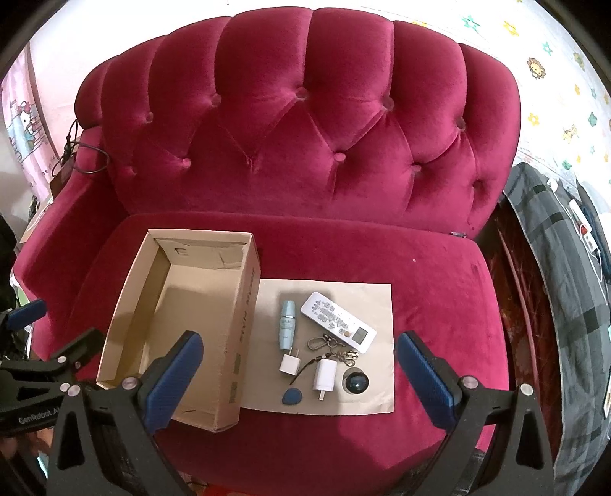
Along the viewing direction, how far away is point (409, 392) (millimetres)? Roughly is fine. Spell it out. three hundred twenty-four millimetres
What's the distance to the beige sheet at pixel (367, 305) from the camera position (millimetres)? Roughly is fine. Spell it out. four hundred seven millimetres
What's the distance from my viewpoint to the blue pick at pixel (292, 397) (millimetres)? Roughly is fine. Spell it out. three hundred twenty-one millimetres
